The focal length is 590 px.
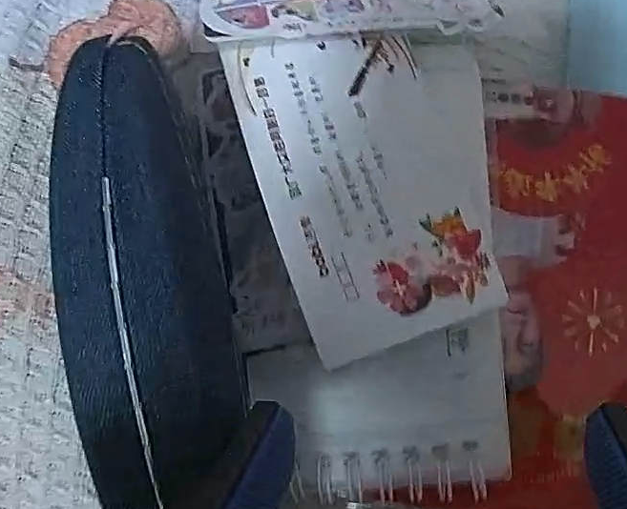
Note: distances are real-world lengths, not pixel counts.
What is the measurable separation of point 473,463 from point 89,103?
0.136 m

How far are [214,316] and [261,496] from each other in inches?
1.65

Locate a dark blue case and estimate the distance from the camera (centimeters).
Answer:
(136, 277), 12.0 centimeters

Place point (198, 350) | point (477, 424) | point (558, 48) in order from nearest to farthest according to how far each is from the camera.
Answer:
point (198, 350) → point (477, 424) → point (558, 48)

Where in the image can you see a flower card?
[375,192]

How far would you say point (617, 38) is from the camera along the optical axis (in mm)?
184

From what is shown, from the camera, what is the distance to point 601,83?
18.5 cm

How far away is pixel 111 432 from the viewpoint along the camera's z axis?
115 millimetres

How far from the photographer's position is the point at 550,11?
214 mm

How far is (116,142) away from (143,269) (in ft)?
0.096

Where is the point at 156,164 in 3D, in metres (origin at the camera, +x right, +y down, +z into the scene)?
(-0.036, -0.020, 0.127)

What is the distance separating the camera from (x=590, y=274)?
162 mm

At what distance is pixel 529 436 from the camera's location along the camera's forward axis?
153mm

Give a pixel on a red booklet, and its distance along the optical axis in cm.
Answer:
(575,296), 16.1 cm

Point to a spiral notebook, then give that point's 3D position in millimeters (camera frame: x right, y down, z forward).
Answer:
[404,411], at (24, 42, 154)

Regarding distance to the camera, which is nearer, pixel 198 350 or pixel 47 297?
pixel 198 350

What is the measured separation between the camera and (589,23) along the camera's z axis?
19.3cm

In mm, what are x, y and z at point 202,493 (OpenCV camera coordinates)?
(-20, 38, 90)

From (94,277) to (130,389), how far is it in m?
0.024

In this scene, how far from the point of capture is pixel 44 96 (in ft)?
0.604
